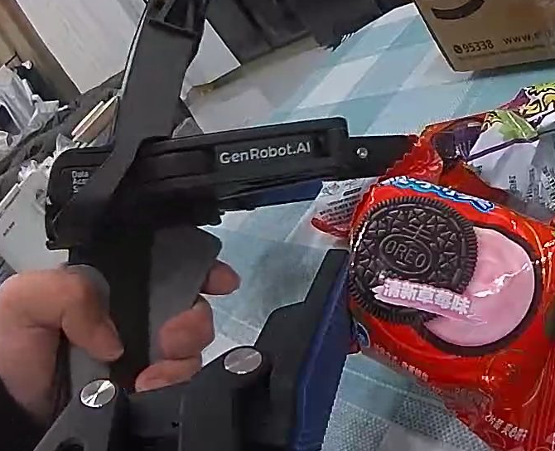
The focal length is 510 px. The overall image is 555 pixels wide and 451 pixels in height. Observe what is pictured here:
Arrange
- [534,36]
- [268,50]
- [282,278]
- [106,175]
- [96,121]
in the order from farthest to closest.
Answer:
[268,50]
[96,121]
[282,278]
[534,36]
[106,175]

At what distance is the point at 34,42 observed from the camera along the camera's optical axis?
143.97 inches

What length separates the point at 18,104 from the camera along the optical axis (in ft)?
13.82

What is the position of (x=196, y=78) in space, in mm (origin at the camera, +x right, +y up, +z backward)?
(-681, 1113, -3914)

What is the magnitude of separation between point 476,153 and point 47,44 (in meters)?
4.13

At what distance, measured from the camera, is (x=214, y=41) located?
11.320ft

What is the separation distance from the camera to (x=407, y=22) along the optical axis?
52.5 centimetres

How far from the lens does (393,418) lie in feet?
0.66

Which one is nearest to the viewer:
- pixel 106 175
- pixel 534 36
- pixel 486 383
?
pixel 486 383

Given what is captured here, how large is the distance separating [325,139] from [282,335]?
0.380 feet

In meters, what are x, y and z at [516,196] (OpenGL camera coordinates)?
(0.092, 0.010, -0.183)

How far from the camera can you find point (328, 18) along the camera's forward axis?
2.53m

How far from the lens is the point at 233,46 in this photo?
3.36m

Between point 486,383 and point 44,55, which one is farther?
point 44,55

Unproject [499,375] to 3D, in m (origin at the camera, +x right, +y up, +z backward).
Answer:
(0.047, -0.035, -0.104)

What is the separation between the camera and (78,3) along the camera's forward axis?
3.63m

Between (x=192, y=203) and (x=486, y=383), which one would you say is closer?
(x=486, y=383)

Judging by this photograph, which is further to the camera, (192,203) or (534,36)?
(534,36)

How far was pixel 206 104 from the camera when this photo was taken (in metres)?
3.64

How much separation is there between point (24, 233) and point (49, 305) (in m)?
1.02

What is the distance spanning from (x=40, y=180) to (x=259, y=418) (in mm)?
1189

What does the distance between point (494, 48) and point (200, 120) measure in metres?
3.25

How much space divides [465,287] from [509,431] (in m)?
0.04
